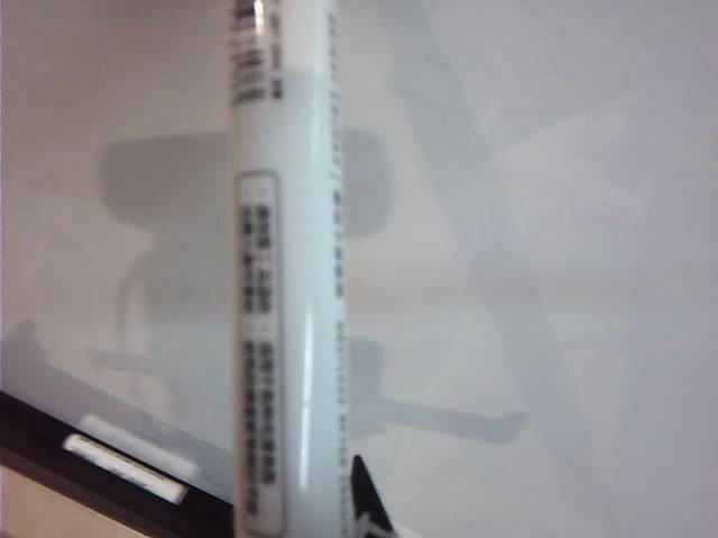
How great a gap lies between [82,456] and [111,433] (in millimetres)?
33

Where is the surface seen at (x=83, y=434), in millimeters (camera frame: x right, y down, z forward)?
(-240, 143, 437)

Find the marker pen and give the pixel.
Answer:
(285, 280)

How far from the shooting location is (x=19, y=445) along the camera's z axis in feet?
1.41

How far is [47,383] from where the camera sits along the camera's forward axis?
0.43 m

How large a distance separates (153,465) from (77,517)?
7.0cm

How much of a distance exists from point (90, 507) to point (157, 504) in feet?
0.17

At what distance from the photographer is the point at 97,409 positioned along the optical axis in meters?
0.43

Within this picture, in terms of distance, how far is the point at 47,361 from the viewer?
16.65 inches

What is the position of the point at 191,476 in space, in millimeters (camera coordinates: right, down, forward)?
(-145, 175, 427)

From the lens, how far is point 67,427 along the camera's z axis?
0.44 m

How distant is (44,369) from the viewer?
0.43 metres

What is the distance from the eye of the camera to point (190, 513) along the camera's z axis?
0.43 m

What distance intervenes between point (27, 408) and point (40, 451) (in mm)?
39

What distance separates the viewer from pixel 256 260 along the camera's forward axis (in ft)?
0.25
